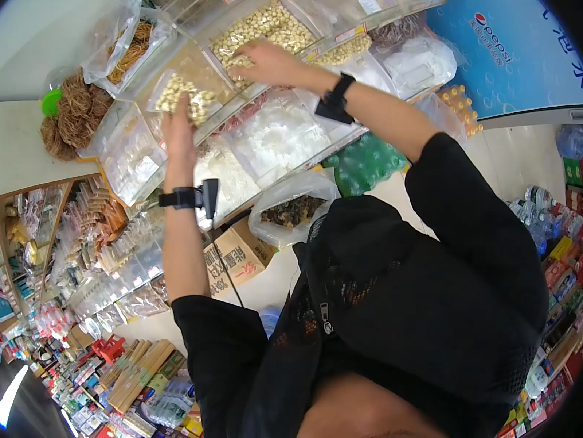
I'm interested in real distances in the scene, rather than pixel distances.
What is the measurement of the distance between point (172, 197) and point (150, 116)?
298mm

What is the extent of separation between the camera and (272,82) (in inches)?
12.38

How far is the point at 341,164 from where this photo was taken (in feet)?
2.759

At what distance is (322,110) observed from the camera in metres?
0.352

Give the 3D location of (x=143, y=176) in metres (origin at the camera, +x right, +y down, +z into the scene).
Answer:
(-0.398, -0.115, 0.501)

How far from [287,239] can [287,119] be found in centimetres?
41.4

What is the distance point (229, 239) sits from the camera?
29.44 inches

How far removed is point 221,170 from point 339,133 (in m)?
0.437

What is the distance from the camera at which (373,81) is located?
0.642m

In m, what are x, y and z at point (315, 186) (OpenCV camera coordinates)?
(0.077, -0.102, 0.710)

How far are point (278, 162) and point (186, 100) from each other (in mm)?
420

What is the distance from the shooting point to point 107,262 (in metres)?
0.793

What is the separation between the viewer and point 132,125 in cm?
45.1

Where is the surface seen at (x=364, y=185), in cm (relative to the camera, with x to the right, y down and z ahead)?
(29.2, -13.3, 85.5)

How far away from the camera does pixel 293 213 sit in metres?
0.805

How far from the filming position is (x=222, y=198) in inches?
30.10

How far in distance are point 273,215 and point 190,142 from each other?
21.71 inches

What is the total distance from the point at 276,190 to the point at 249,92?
347 mm
